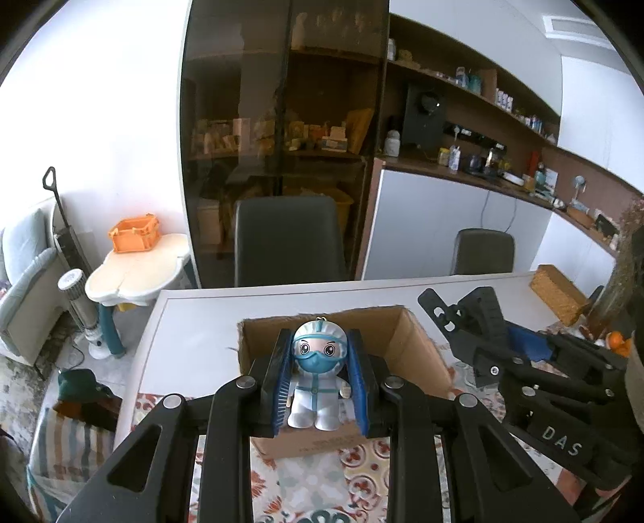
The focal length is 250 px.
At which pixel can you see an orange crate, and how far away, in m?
(135, 233), 1.055 m

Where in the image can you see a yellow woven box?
(560, 294)

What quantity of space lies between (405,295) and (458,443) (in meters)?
0.59

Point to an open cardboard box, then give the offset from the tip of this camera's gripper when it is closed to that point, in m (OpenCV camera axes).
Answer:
(419, 342), offset (0.136, 0.059, 0.178)

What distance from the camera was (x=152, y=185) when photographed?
1.14m

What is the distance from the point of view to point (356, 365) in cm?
9.5

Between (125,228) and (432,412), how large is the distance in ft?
5.35

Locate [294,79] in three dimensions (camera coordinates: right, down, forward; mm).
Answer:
(-104, -828, 810)

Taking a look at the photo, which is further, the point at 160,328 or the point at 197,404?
the point at 160,328

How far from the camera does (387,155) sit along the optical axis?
1058mm

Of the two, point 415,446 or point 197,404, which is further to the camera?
point 197,404

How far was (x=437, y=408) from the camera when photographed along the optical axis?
0.231 ft

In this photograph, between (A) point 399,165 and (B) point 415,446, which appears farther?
(A) point 399,165

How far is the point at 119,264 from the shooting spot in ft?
3.32

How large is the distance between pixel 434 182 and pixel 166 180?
55.53 inches

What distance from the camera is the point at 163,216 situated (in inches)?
49.41

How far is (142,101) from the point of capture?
85.4 cm

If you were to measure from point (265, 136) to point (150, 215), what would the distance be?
2.798ft

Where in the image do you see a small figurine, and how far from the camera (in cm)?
(319, 374), 10.4 cm

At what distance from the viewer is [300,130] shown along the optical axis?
104.5cm

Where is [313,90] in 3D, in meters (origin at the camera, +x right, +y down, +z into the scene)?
(-0.024, -0.810, 0.879)
